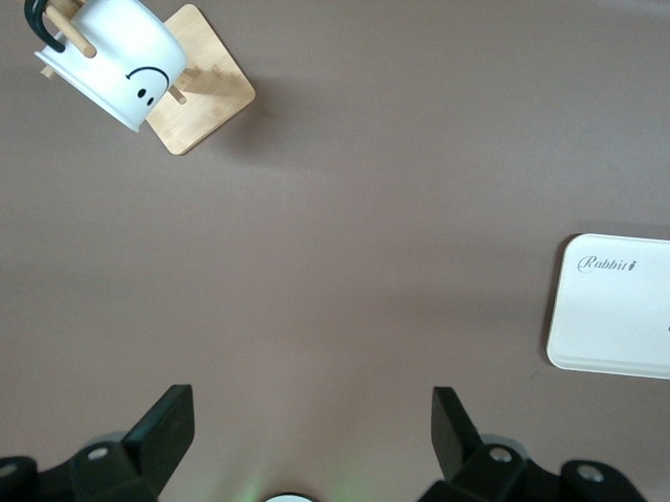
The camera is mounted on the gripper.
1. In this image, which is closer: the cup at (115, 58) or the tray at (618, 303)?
The cup.
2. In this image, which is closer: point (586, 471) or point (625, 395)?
Point (586, 471).
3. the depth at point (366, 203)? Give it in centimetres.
63.1 cm.
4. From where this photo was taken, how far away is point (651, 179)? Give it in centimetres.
60.5 cm.
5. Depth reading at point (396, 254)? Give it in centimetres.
64.2 cm.
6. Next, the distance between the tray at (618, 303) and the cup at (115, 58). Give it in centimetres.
73.7 cm.
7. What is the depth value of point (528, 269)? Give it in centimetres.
63.6 cm.
